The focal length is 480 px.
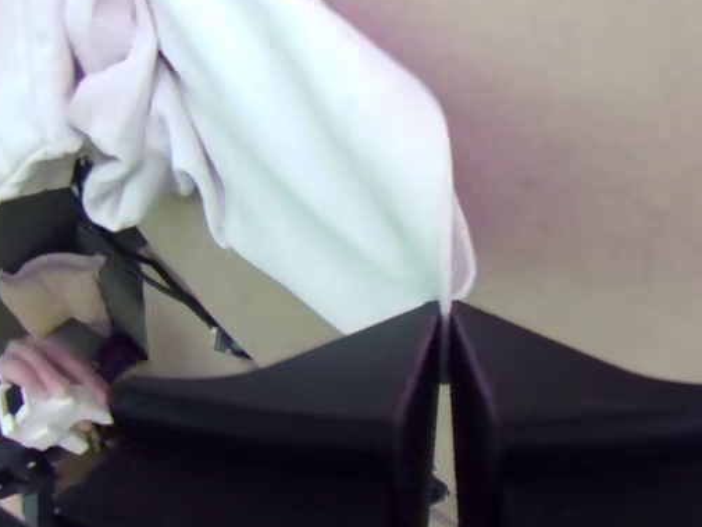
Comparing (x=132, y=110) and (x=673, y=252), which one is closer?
(x=673, y=252)

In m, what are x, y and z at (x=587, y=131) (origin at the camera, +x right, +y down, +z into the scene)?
(0.069, -0.038, 0.123)

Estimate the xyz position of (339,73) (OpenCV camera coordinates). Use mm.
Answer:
(-5, -55, 133)

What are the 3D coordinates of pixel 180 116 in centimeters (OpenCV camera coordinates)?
(-8.0, -6.3, 20.1)

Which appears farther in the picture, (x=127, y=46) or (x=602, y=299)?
(x=127, y=46)

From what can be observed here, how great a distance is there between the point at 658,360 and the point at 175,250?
0.950 feet

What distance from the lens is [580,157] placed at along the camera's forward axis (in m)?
0.128

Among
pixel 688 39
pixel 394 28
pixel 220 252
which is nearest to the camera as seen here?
pixel 688 39

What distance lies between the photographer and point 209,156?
20.6 centimetres

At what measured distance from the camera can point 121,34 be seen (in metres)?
0.197

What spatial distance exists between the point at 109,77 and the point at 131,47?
0.018 metres

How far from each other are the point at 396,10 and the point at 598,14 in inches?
2.62

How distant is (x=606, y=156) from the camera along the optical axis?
12.3 cm

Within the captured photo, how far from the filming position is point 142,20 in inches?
7.69

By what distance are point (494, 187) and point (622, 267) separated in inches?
2.00

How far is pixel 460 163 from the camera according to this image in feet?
0.509

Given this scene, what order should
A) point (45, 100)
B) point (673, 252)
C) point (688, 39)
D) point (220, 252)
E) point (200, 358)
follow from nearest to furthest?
1. point (688, 39)
2. point (673, 252)
3. point (45, 100)
4. point (220, 252)
5. point (200, 358)

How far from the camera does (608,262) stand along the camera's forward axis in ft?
0.455

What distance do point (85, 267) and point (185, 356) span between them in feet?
5.843

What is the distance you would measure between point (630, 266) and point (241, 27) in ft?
0.518

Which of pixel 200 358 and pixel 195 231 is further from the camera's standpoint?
pixel 200 358

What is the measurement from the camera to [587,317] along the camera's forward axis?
153 mm

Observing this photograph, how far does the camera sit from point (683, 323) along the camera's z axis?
0.131 m
